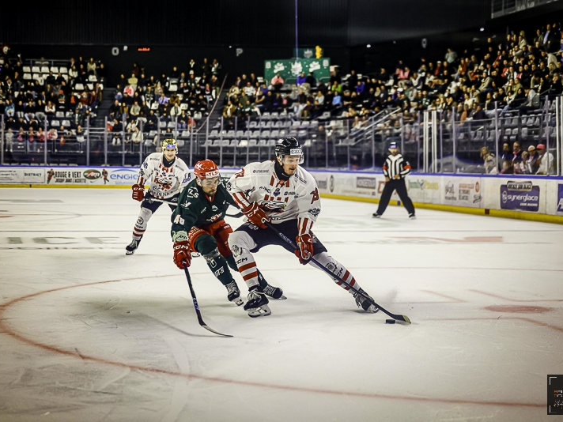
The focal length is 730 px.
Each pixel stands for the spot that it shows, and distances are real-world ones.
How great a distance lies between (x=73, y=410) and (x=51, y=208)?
13639 millimetres

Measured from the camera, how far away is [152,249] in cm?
955

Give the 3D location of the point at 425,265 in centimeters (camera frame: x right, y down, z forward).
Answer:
(161, 62, 819)

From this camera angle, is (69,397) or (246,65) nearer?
(69,397)

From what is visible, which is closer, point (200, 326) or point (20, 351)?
point (20, 351)

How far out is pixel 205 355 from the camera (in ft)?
13.9

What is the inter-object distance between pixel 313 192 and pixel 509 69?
15.3m

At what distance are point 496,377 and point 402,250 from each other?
234 inches

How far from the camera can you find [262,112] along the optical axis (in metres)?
26.5

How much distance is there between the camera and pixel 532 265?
323 inches

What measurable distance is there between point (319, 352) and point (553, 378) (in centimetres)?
132

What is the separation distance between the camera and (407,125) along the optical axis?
1786 cm

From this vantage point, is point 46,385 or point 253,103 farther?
point 253,103

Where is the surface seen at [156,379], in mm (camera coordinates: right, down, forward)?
(-638, 865, 3736)

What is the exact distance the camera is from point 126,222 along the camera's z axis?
43.8 ft

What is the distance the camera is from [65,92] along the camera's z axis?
27210 mm

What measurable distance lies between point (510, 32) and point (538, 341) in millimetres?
21034

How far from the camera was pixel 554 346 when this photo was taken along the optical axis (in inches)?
177

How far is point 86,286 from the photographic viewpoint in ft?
21.8

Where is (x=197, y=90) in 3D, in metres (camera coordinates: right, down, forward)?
(-3.29, -4.71, 28.48)

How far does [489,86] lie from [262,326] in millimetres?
16219

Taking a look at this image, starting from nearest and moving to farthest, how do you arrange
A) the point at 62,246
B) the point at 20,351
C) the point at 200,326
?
1. the point at 20,351
2. the point at 200,326
3. the point at 62,246

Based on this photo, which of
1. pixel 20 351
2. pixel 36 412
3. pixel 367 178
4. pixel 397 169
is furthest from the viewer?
pixel 367 178
